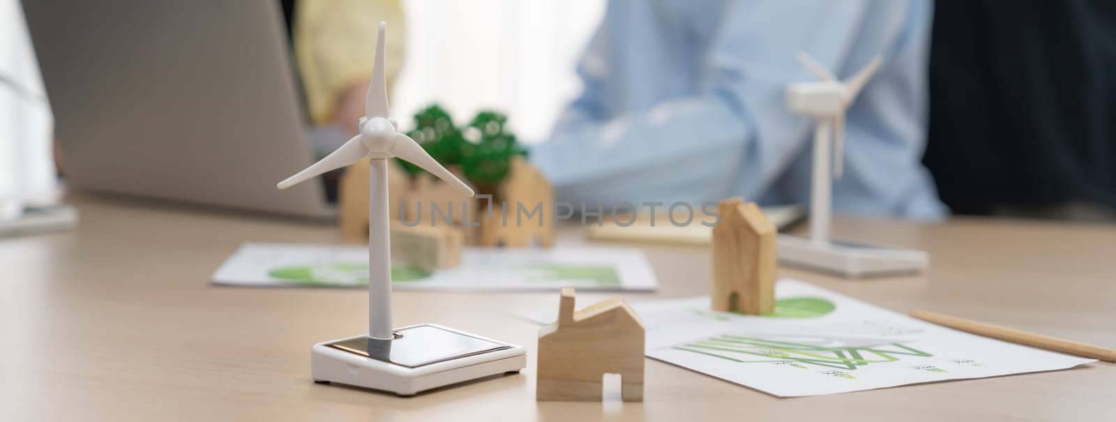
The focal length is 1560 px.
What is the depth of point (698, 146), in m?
1.535
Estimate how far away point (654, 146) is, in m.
1.546
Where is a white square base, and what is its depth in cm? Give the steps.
Location: (416, 360)
Opposite edges: (310, 364), (524, 355)
Size in pixels = sqrt((524 - 310)**2 + (364 - 355)**2) = 214 px
Real size ~ 10.9 cm
Depth = focal length * real size / size in pixels = 1560 * 10.9 / 214 = 79.5 cm
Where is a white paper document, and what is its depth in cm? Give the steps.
Location: (824, 343)
Opposite edges: (529, 316), (1091, 360)
Size in pixels = sqrt((1091 - 529)**2 + (360 - 316)**2) = 564 px
Real size ~ 32.3 cm
Depth = focal length * real size / size in pixels = 1560 * 32.3 / 564 = 89.3 cm
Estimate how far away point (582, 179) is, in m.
1.535
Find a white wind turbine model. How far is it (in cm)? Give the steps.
Location: (388, 344)
Opposite edges: (382, 22), (418, 390)
Size in pixels = sqrt((418 - 382)**2 + (390 - 22)**2) = 370 px
Real size ~ 19.0 cm
Depth = focal length * real size / size in pixels = 1560 * 19.0 / 370 = 80.1 cm
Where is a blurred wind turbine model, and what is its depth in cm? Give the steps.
Location: (827, 130)
Opposite edges: (818, 241), (829, 74)
Size in pixels = sqrt((829 - 818)**2 + (241 - 74)**2) = 167 px
Real size ~ 12.6 cm
Depth = focal length * real size / size in pixels = 1560 * 12.6 / 167 = 117.7 cm
